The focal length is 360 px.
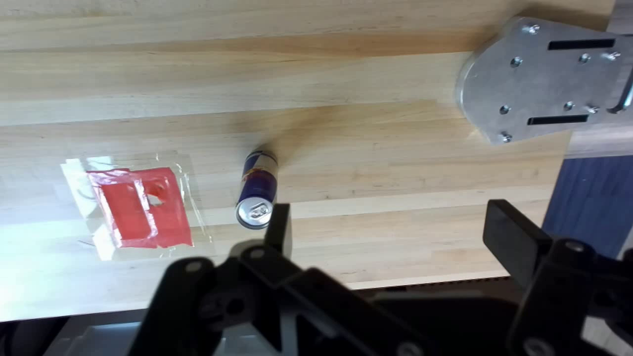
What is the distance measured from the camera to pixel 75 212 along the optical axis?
0.578 meters

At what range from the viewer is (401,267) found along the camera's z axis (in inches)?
27.00

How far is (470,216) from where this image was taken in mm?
637

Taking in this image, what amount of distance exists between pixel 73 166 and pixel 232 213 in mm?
241

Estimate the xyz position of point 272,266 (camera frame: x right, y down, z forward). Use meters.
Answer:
(-0.014, 0.026, 0.110)

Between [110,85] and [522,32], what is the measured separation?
553mm

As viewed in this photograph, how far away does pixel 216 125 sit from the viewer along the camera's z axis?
1.708 ft

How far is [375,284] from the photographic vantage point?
70.3cm

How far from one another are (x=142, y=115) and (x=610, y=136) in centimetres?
160.7

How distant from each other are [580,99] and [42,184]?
81.5cm

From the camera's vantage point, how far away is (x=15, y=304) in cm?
66.5

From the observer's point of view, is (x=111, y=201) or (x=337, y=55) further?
(x=111, y=201)

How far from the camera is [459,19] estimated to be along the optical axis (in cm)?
47.5

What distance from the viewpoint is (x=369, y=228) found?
635mm

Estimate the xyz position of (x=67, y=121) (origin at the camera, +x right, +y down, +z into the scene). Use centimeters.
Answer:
(-35.0, -8.0, 50.4)

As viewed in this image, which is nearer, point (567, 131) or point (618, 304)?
point (618, 304)

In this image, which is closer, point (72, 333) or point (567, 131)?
point (567, 131)

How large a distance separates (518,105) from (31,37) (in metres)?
0.655

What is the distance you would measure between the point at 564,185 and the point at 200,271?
1.804 m

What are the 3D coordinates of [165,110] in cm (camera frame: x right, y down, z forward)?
(-21.3, -9.6, 50.4)

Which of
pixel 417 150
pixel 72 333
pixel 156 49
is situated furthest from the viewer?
pixel 72 333

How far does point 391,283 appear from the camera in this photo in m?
0.706

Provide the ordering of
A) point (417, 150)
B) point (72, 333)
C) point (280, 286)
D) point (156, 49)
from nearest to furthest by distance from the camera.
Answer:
point (280, 286) → point (156, 49) → point (417, 150) → point (72, 333)
